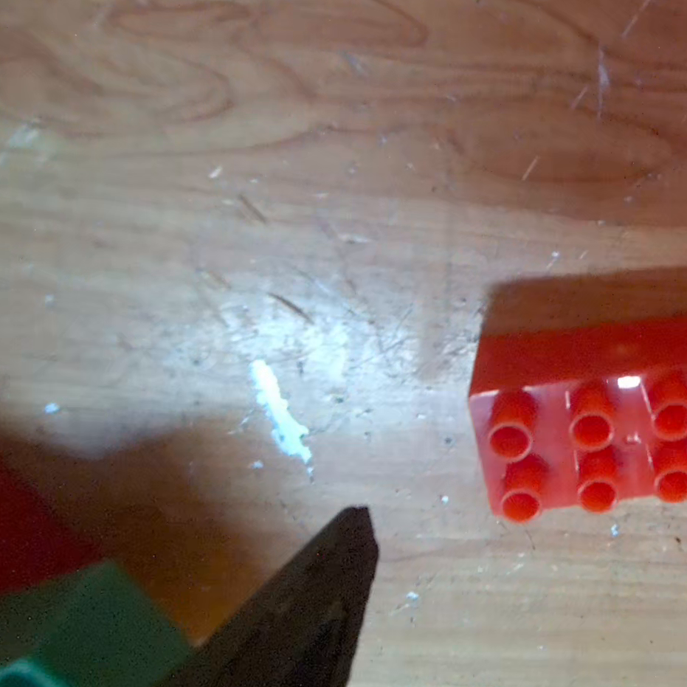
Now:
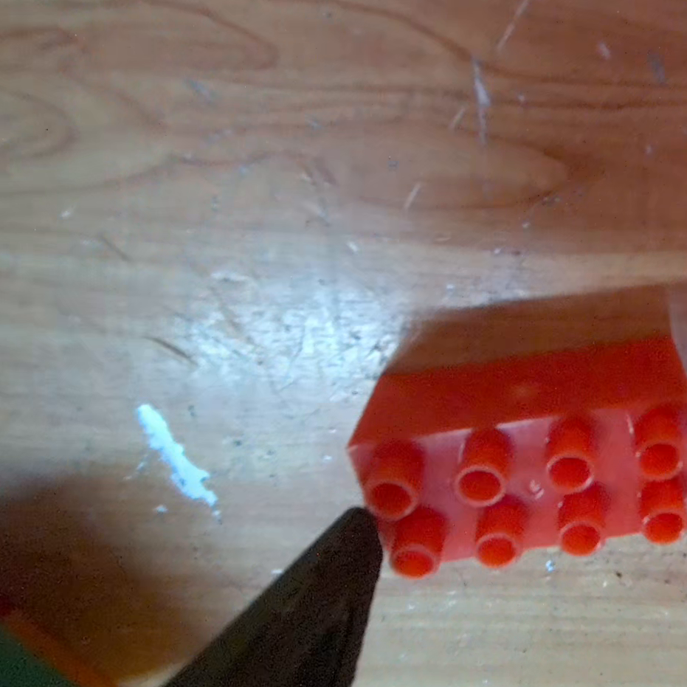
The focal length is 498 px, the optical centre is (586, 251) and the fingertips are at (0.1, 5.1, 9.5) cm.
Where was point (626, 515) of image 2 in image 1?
out of view
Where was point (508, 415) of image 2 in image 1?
[613, 369]
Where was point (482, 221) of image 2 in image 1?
[589, 193]
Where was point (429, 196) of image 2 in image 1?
[545, 169]
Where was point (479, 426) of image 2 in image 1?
[588, 378]
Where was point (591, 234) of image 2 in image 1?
[686, 209]
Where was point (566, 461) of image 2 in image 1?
[671, 409]
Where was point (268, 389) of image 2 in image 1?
[375, 349]
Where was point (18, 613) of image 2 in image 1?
[103, 568]
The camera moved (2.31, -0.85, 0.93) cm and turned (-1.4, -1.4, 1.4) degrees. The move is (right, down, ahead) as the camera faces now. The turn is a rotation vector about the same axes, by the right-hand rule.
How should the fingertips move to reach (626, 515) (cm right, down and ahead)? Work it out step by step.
In image 1: out of view, so can't triangulate
Depth by eye ~ 9.6 cm
Right of the camera ~ 0.8 cm
Down from the camera ~ 4.8 cm
Offset = (right, down, depth) - fingertips = (0.8, 4.8, 9.6) - (0.1, 5.1, 9.5) = (0.7, -0.3, 0.1) cm
Between the fingers? yes
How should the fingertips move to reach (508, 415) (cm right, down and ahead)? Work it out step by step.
In image 1: (613, 369)
Lens distortion: small
Without the rotation = (613, 369) rotated by (1.4, 1.4, -1.4) degrees = (628, 356)
Shift in x = 628 - 508 = 120 px
Pixels from centre = 628 - 586 = 42 px
Depth = (focal length * move right - pixels from centre * move ahead) / shift = (498 * 2.31 - 42 * 0.93) / 120 = (1150.38 - 39.06) / 120 = 1111.32 / 120 = 9.3 cm
Right of the camera ~ -1.4 cm
Down from the camera ~ 2.9 cm
Offset = (right, down, depth) - fingertips = (-1.4, 2.9, 9.3) - (0.1, 5.1, 9.5) = (-1.5, -2.2, -0.2) cm
Between the fingers? no
